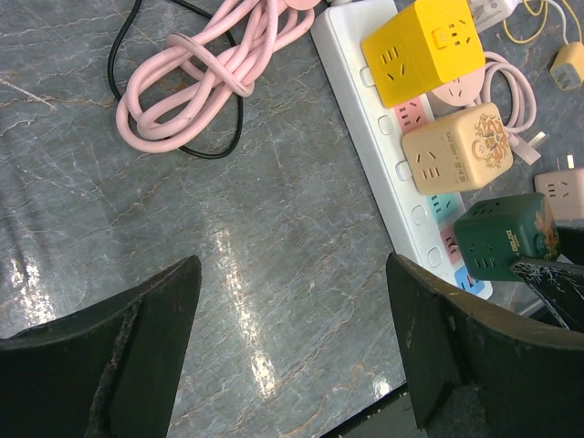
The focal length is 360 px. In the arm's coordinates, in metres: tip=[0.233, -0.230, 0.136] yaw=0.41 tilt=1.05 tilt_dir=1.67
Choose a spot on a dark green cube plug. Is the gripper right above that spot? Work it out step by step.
Dark green cube plug: at (502, 230)
Spot straight below the gripper: (216, 260)
Offset right in the picture ≈ 0.193 m
Offset up in the picture ≈ 0.021 m
Picture right, in the arm's axes = (cos(yaw), sin(yaw)) = (cos(0.41), sin(0.41)) = (0.917, 0.399)
Picture up, in the arm's axes = (-sin(yaw), cos(yaw)) = (-0.399, 0.917)
Move = offset right × picture right + offset up × picture up = 0.193 × (0.917, 0.399) + 0.021 × (-0.399, 0.917) = (0.169, 0.096) m
Target = tip + move = (0.233, -0.230) + (0.169, 0.096) = (0.402, -0.134) m
Distance to move = √(0.169² + 0.096²) = 0.194 m
Lined up (within 0.02 m)? 0.194 ≥ 0.02, so no
